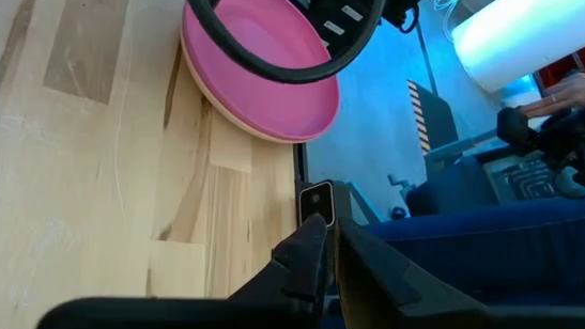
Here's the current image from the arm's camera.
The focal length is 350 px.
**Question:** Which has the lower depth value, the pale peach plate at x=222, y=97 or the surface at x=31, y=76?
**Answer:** It looks like the surface at x=31, y=76 is nearer.

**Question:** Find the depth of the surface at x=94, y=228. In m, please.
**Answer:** Its depth is about 0.227m.

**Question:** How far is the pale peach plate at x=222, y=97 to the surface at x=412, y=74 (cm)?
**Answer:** It comes to 205.0cm.

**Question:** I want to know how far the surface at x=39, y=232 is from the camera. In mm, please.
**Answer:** Around 207mm.

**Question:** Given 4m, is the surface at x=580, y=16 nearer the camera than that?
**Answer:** yep

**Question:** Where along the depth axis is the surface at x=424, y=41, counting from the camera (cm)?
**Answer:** Close to 249.5cm.

